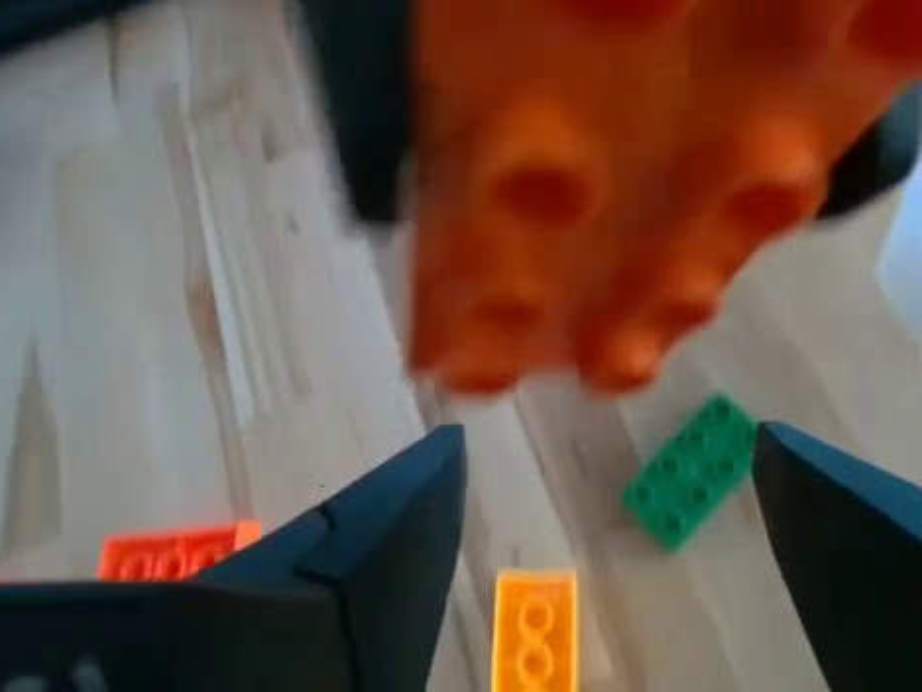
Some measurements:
The green block seen at (689,468) width?
Options: 3 centimetres | 6 centimetres | 2 centimetres
3 centimetres
Could you work out the distance between the orange block seen at (535,630) and the green block seen at (689,468)?
Options: 4 centimetres | 9 centimetres | 6 centimetres | 12 centimetres
9 centimetres
How long do you think the green block seen at (689,468) is?
Options: 3 centimetres | 6 centimetres
6 centimetres
